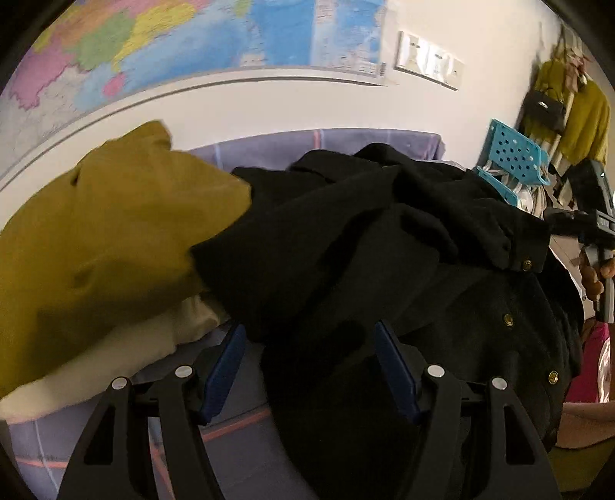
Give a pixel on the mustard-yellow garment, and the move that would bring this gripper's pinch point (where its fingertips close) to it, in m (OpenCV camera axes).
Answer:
(108, 239), offset (-0.111, -0.047, -0.036)

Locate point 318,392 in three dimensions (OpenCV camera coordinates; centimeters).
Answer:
(0.5, 7.6, 12.2)

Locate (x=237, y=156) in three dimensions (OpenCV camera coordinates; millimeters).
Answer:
(-102, -149, 300)

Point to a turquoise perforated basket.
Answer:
[511,162]

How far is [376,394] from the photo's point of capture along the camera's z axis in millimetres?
116

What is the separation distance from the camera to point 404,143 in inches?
17.51

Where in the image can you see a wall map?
[192,46]

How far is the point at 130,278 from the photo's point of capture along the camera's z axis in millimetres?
94

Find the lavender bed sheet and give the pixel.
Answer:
[238,442]

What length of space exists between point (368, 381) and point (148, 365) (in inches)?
5.71

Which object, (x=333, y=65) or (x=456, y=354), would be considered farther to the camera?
(x=333, y=65)

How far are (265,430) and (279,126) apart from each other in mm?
369

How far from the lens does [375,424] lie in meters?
0.105

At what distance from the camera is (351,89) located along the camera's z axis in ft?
1.052

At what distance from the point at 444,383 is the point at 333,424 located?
0.078 metres

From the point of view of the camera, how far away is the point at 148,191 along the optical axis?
12.8cm

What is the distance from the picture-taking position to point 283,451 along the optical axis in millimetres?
106

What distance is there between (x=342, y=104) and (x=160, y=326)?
0.406m

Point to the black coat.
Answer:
(384, 269)

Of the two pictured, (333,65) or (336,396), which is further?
(333,65)

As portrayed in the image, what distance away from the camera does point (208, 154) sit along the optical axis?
0.275 meters

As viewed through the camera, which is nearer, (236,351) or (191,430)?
(191,430)

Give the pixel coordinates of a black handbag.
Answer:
(544, 110)
